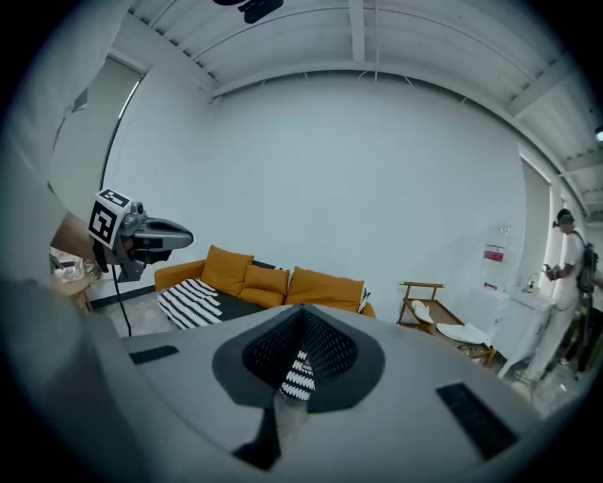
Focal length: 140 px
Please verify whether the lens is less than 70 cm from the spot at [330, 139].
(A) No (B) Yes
(A) No
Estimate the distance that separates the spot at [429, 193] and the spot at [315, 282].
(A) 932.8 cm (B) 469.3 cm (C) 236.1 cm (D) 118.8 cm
(D) 118.8 cm
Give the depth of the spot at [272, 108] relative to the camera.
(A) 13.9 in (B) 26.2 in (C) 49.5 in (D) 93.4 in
(C) 49.5 in
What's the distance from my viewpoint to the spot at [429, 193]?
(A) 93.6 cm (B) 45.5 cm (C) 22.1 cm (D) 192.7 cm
(A) 93.6 cm
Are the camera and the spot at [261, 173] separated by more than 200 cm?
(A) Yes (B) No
(B) No
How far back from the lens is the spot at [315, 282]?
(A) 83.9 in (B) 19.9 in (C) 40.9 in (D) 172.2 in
(C) 40.9 in
